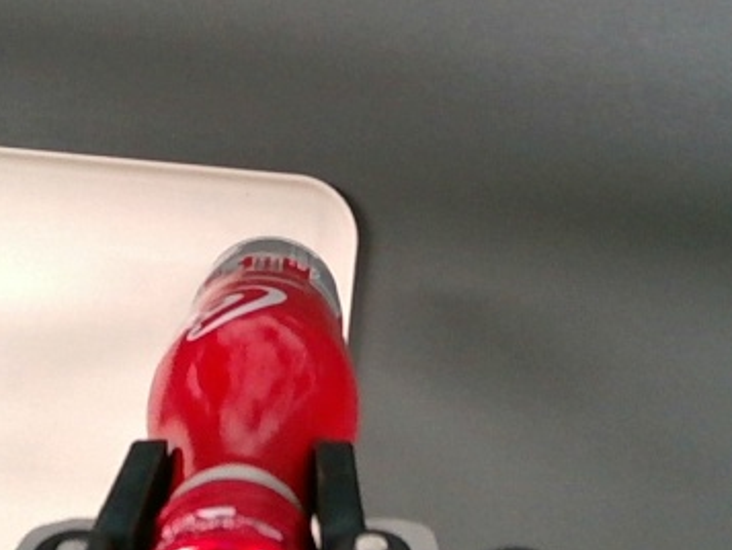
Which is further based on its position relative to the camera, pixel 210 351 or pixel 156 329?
pixel 156 329

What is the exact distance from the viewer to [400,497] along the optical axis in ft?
1.466

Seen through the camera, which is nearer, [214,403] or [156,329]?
[214,403]

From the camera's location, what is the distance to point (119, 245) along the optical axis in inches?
17.25

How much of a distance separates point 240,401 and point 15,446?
343 millimetres

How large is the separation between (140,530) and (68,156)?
355 mm

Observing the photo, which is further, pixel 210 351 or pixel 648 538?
pixel 648 538

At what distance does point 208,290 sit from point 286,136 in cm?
22.1

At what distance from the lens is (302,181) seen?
430 mm

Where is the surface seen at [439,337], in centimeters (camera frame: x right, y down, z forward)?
(3.9, 3.3, 44.2)

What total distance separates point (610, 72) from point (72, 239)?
31.1cm

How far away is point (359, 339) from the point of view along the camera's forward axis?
17.40 inches

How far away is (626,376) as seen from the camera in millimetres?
442

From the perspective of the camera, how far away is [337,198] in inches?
16.95

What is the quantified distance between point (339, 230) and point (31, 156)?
18.3 centimetres

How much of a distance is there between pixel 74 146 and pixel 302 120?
0.132 metres

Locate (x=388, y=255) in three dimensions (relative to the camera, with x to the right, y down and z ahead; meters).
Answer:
(0.011, -0.011, 0.439)

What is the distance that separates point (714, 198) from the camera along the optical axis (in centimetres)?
43.6

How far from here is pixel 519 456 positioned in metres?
0.445

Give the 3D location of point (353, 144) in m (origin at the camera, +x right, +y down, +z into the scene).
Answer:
(-0.007, -0.072, 0.435)

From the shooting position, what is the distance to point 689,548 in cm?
44.8
